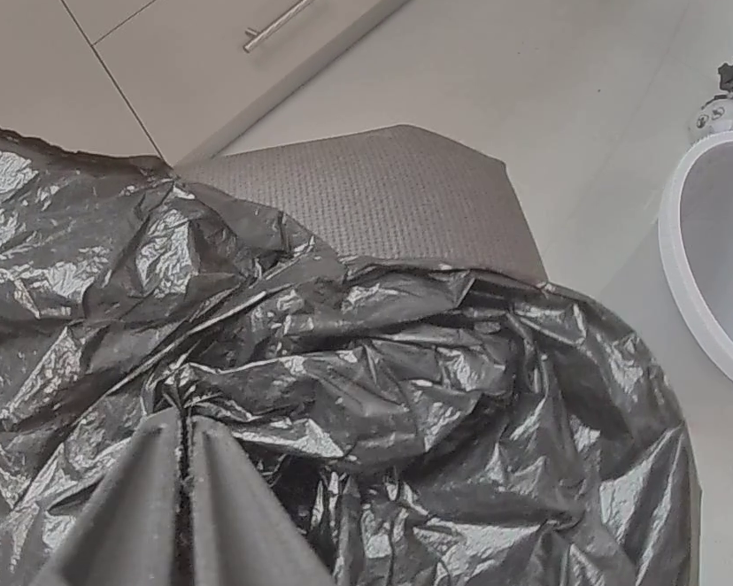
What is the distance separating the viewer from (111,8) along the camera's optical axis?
32.8 cm

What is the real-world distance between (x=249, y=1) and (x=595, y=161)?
538 millimetres

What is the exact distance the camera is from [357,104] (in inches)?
28.44

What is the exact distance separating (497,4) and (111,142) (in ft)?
2.50

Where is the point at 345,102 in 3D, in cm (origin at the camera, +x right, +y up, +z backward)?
(-2.1, 30.7, -72.3)

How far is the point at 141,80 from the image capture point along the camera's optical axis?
416mm

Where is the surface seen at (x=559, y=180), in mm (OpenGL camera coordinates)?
(282, 145, -664)

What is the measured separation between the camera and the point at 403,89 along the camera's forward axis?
0.73m

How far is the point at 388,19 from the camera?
2.620 feet

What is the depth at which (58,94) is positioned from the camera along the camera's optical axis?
13.59 inches

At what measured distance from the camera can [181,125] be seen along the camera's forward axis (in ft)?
1.68

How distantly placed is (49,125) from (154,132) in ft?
0.47

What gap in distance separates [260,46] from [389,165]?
48.1cm

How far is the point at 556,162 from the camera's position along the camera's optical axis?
675 mm

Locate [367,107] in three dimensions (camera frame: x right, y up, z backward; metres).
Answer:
(0.014, 0.292, -0.719)

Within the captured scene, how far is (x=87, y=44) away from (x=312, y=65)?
0.42m

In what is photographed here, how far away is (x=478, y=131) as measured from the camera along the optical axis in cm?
69.6
